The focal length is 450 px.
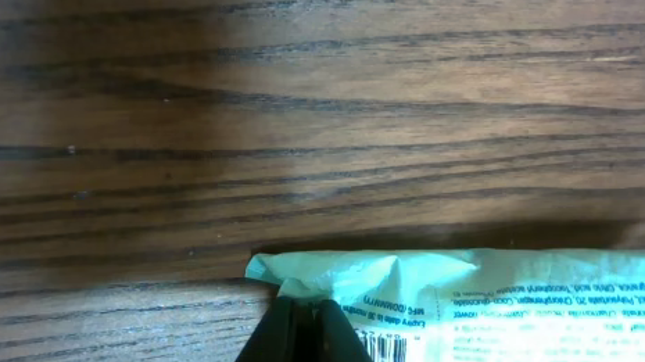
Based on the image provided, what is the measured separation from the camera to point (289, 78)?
89 millimetres

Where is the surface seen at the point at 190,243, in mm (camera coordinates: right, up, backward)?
(-28, -13, -95)

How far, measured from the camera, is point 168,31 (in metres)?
0.08

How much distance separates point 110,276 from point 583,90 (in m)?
0.12

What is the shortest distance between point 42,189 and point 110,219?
0.01 meters

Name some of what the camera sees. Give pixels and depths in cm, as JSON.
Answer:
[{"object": "small barcode", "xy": [383, 348], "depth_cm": 10.1}, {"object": "teal packet", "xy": [529, 319], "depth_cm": 10.2}]

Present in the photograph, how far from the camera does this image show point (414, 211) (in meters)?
0.11

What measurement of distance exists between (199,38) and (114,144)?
0.03m

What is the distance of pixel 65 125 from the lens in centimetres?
8.0

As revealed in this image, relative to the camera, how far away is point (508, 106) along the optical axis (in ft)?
0.35

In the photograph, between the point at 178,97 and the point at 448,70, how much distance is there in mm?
58

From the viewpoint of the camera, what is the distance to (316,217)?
10.2 centimetres

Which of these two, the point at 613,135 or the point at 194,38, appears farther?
the point at 613,135

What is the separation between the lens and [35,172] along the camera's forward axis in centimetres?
8.1

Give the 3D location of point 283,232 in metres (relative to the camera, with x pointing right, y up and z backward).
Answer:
(-0.009, -0.011, -0.101)

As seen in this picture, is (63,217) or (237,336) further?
(237,336)

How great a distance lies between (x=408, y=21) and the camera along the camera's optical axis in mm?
93
